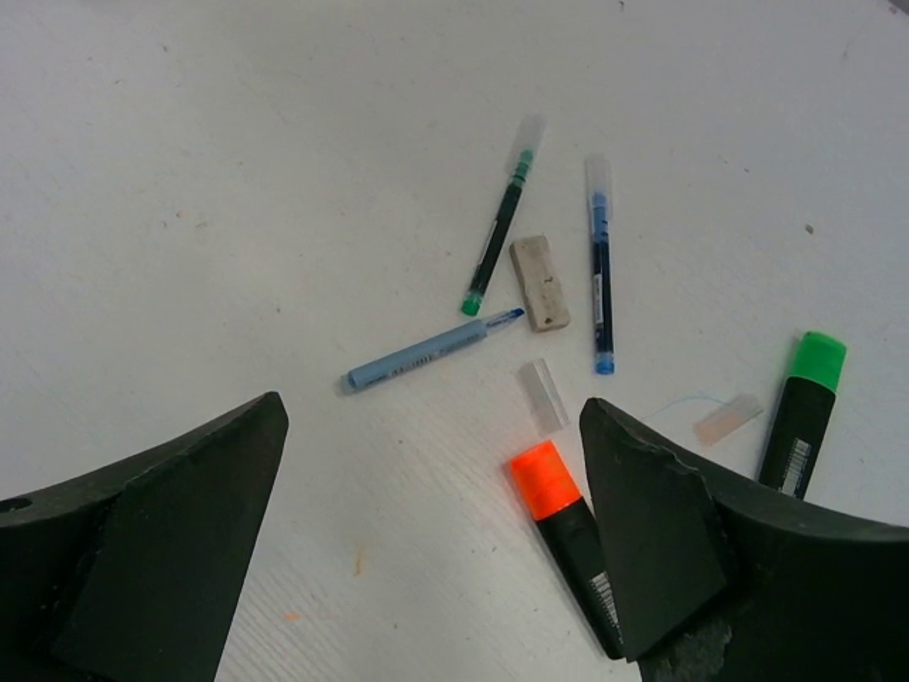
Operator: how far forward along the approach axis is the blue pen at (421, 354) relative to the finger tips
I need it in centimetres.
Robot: 10.2 cm
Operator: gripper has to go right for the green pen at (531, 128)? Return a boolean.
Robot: true
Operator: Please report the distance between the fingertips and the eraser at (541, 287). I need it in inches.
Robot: 6.9 in
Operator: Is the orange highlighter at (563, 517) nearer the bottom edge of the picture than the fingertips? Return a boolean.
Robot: true
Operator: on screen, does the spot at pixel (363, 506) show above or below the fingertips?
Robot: below
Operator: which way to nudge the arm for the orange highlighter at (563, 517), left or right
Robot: right
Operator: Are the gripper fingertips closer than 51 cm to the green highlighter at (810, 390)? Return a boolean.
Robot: true
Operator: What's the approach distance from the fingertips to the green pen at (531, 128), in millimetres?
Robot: 252 mm
